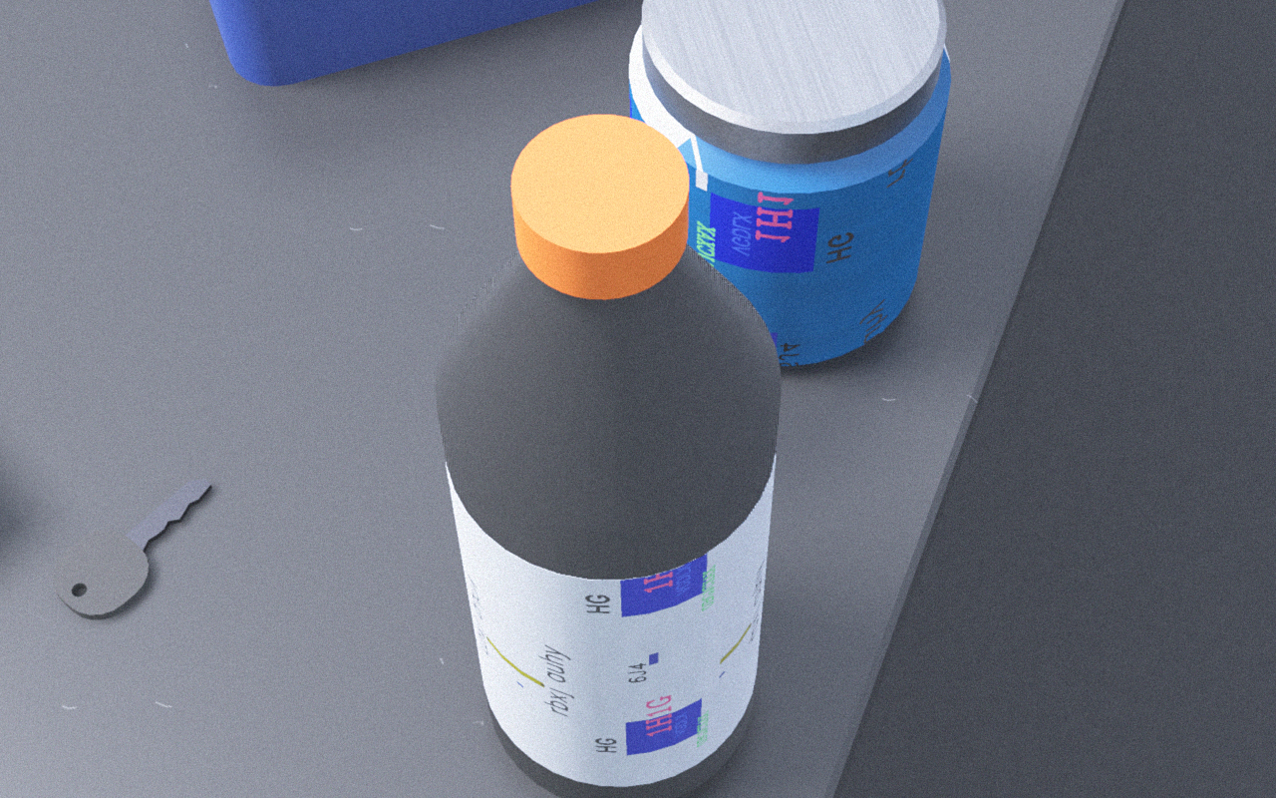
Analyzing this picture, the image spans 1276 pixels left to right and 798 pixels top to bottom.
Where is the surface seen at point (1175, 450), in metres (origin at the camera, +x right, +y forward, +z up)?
(0.332, 1.244, -0.032)

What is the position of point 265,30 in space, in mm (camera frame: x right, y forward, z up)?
(-110, 594, 109)

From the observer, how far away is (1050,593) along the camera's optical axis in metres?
1.191

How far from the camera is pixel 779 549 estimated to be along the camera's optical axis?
0.525 metres

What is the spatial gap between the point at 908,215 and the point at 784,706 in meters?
0.129

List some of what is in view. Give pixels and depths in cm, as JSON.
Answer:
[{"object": "jar", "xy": [802, 151], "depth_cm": 47.8}, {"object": "bottle", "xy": [611, 473], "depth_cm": 36.5}]

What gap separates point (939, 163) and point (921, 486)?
0.366ft

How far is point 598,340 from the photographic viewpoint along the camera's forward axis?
1.155 ft

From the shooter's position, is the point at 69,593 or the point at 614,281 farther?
the point at 69,593

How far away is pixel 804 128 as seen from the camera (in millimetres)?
473

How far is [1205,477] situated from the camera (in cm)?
123.3

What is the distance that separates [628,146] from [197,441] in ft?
0.784

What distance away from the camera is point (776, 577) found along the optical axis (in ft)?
1.706

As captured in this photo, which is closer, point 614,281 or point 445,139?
point 614,281

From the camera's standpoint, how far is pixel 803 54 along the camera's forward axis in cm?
48.4

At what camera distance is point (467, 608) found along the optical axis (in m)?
0.516

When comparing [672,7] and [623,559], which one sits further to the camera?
[672,7]
